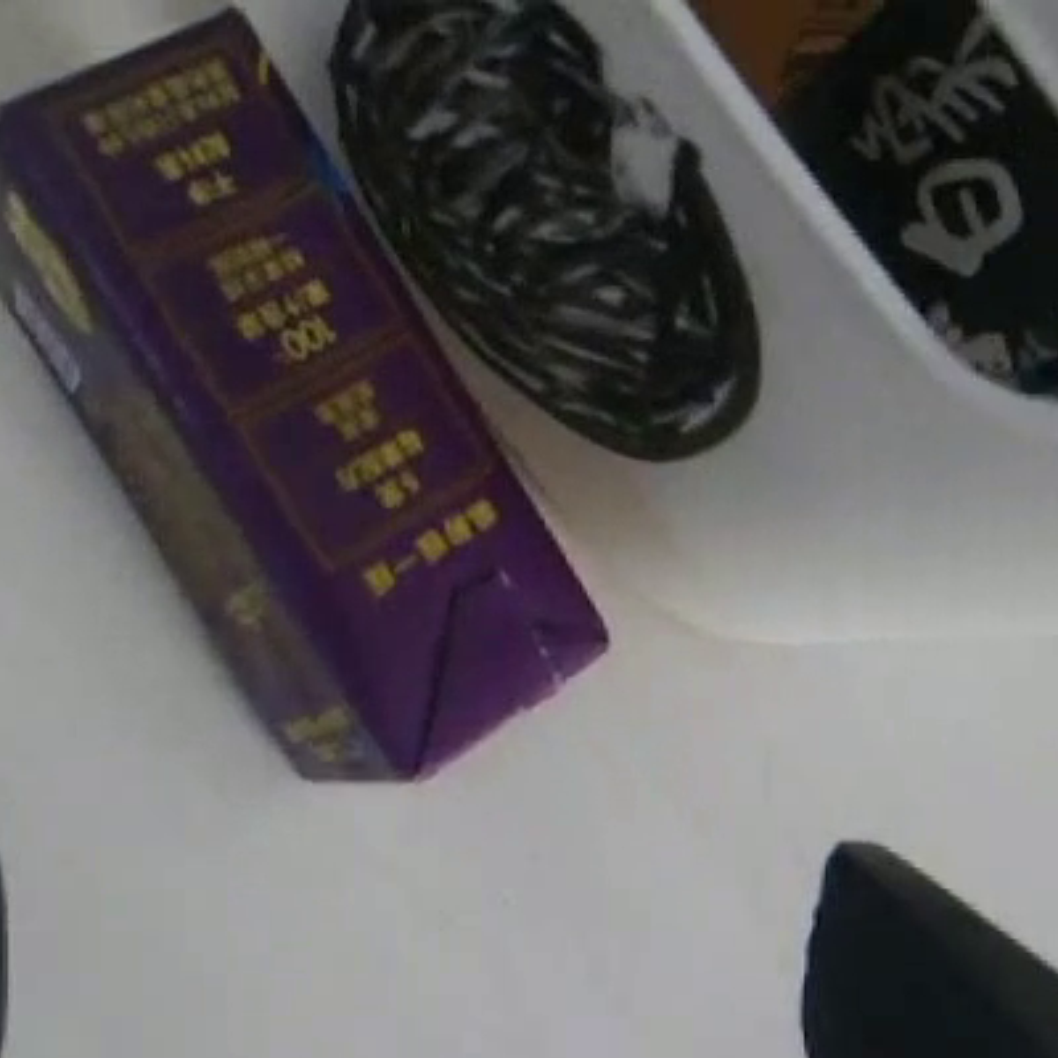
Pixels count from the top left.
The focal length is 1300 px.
In the real world, the longest dimension of the purple carton at column 294, row 400 is about 0.088 m.
The distance between the lens and the purple carton at column 294, row 400 is 0.149 m.
